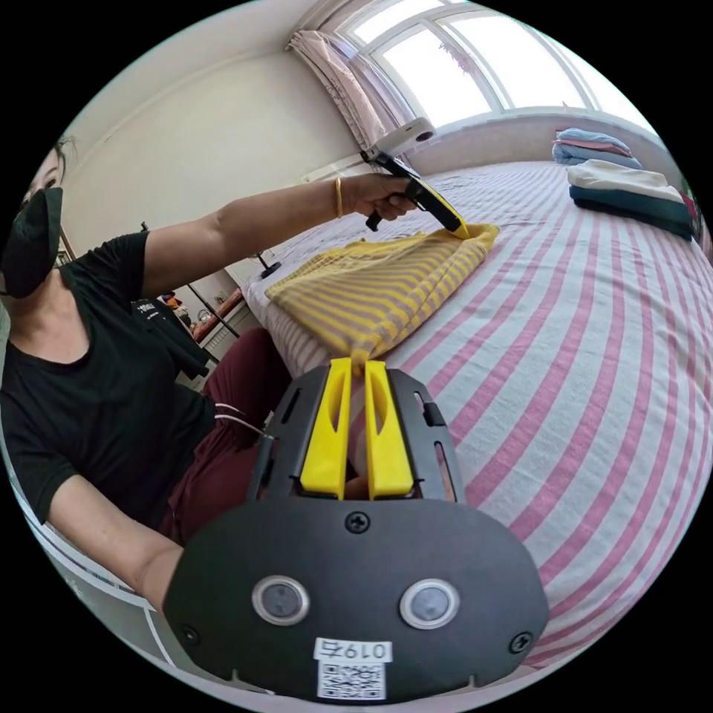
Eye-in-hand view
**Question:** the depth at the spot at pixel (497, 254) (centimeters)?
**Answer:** 33.9 centimeters

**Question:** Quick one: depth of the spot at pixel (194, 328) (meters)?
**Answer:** 2.003 meters

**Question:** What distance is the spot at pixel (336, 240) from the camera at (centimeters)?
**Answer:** 136.2 centimeters

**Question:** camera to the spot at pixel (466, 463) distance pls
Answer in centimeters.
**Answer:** 15.6 centimeters

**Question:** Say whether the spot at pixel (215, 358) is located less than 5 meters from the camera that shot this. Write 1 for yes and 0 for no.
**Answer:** 1

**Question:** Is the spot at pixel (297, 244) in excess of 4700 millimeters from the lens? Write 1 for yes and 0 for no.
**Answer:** 0

